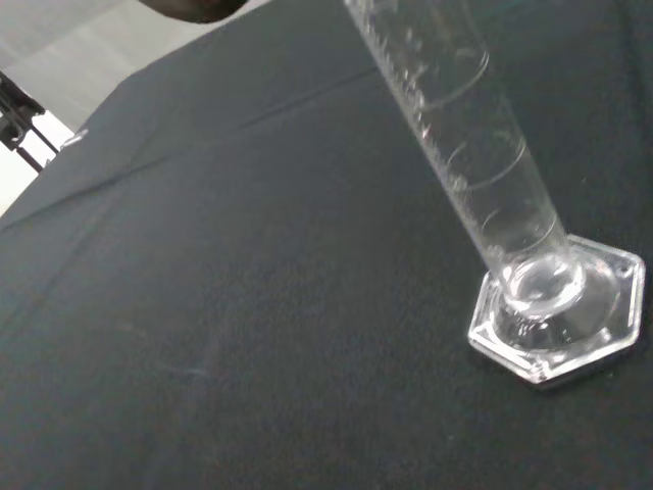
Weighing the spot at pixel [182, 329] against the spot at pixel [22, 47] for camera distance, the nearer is the spot at pixel [182, 329].
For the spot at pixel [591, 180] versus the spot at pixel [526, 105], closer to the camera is the spot at pixel [591, 180].
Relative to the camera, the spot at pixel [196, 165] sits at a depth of 53.1 centimetres.
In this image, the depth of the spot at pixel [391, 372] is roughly 24.9 centimetres.
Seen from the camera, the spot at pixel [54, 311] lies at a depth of 47.0 centimetres.
